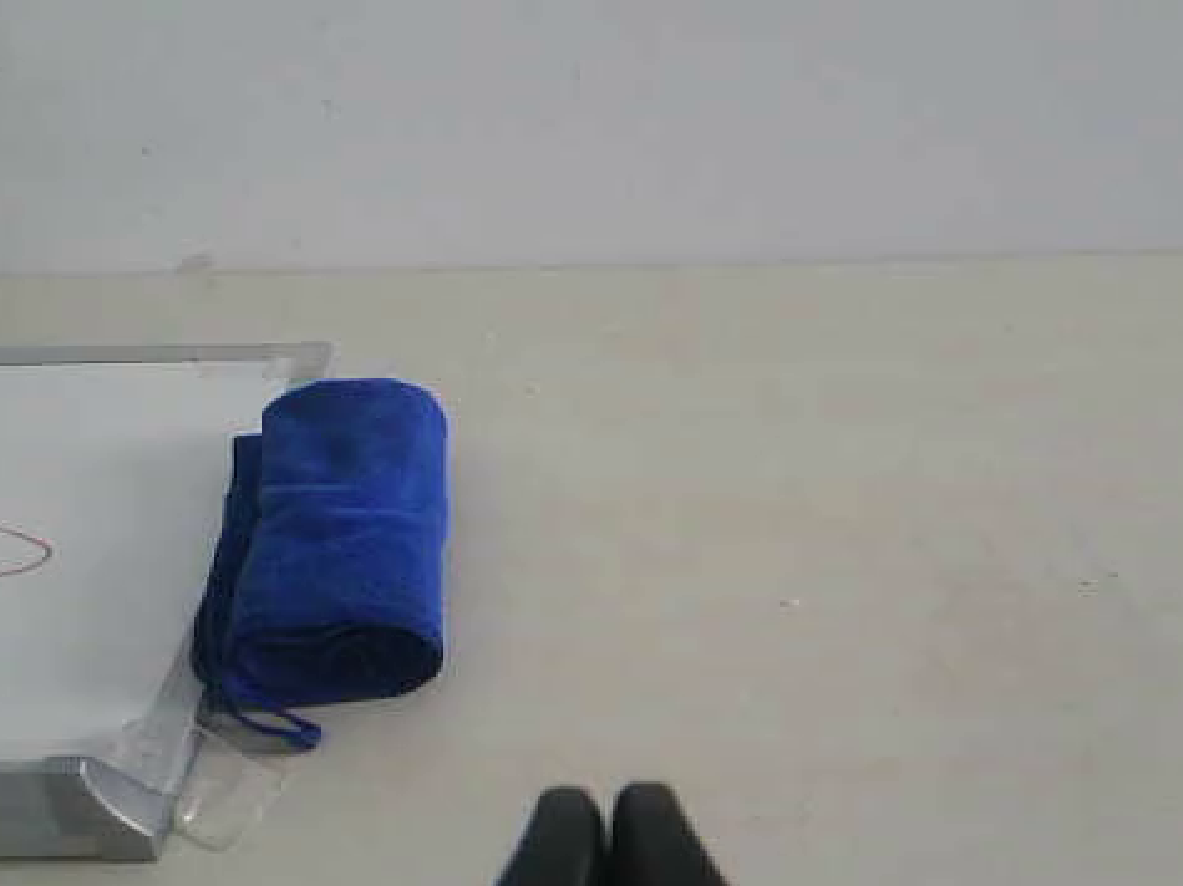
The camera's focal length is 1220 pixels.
Q: check: width of the blue cloth < 16 centimeters? Yes or no?
A: Yes
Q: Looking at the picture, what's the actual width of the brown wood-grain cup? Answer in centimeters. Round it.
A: Brown wood-grain cup not found
